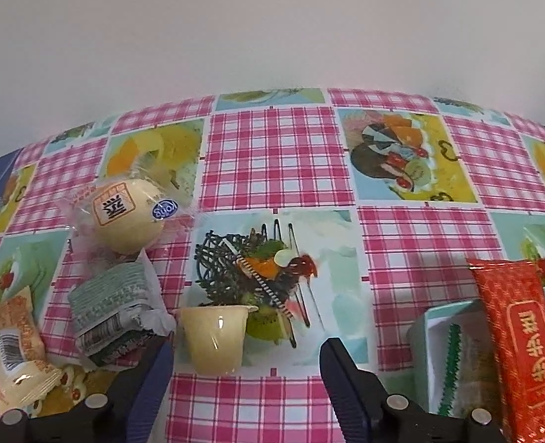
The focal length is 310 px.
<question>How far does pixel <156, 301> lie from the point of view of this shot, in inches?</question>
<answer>7.0 in</answer>
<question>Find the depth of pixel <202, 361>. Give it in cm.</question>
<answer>14.3 cm</answer>
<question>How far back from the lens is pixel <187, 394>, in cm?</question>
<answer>15.3 cm</answer>
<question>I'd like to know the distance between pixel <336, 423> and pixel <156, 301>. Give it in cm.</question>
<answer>13.3 cm</answer>
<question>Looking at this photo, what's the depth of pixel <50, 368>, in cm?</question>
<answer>14.4 cm</answer>
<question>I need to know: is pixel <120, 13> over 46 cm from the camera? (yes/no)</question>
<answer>No</answer>
